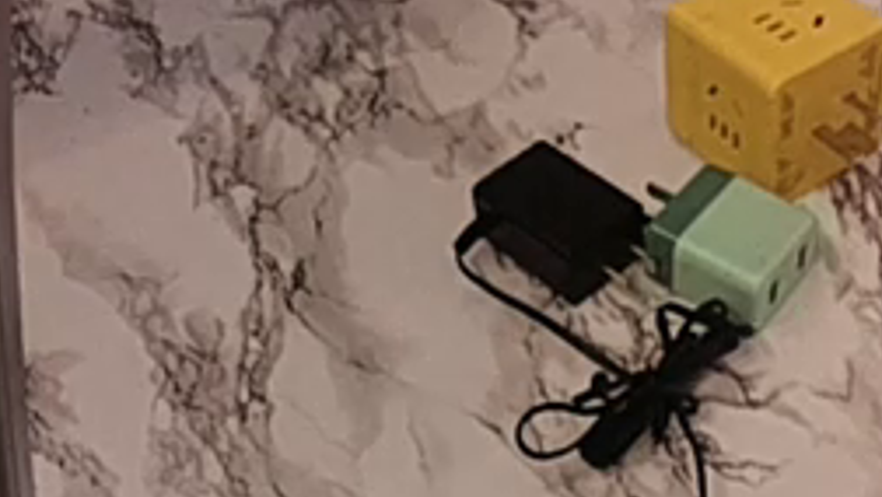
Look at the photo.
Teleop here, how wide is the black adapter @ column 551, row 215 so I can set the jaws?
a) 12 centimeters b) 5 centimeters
b) 5 centimeters
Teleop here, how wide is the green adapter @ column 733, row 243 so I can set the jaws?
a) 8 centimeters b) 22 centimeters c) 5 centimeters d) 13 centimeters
c) 5 centimeters
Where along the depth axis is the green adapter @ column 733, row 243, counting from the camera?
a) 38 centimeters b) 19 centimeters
a) 38 centimeters
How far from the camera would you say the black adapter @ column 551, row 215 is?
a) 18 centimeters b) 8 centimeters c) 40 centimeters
c) 40 centimeters
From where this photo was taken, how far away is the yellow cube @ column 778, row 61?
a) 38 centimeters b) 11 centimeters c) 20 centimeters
a) 38 centimeters
